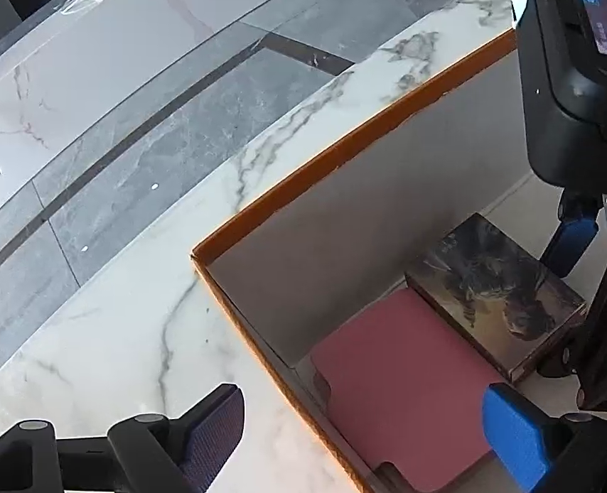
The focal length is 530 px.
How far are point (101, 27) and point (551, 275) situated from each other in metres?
1.41

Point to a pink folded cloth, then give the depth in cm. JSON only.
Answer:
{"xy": [400, 389], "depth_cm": 23.9}

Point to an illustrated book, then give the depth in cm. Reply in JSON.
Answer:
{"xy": [496, 290], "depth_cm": 24.5}

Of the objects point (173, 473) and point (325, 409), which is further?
point (325, 409)

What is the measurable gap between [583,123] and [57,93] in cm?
149.2

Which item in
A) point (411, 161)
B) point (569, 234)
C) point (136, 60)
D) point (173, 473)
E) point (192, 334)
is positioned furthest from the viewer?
point (136, 60)

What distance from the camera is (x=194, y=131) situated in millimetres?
1225

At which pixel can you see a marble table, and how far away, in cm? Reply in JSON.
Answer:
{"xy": [136, 305], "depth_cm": 35.6}

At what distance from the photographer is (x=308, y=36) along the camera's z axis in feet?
4.37

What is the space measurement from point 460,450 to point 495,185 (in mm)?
157

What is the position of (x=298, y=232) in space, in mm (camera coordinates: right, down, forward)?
(-2, -6, 231)

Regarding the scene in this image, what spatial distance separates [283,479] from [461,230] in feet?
0.51

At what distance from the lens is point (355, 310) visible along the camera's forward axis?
27.9 cm

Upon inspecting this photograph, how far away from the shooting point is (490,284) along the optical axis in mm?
247

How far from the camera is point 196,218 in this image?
1.293 ft

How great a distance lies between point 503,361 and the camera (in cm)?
22.3

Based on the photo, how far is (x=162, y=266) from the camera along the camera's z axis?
0.37 m

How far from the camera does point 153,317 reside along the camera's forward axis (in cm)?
34.3

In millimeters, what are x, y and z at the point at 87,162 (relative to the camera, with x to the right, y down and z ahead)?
(-582, -226, 1327)

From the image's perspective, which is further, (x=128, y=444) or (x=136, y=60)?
(x=136, y=60)
